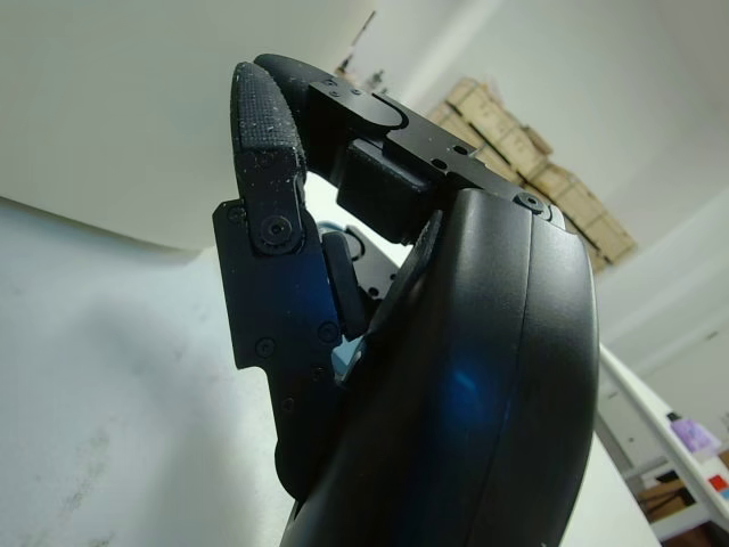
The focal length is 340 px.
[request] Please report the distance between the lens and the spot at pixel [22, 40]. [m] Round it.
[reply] About 0.12 meters
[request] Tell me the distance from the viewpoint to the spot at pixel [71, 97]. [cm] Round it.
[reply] About 14 centimeters
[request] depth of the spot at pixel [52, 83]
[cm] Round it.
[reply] About 13 centimeters
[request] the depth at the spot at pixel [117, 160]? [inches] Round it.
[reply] About 6 inches
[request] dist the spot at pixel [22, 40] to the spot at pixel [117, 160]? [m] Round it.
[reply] About 0.06 meters
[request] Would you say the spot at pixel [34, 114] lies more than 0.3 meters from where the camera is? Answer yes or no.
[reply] No
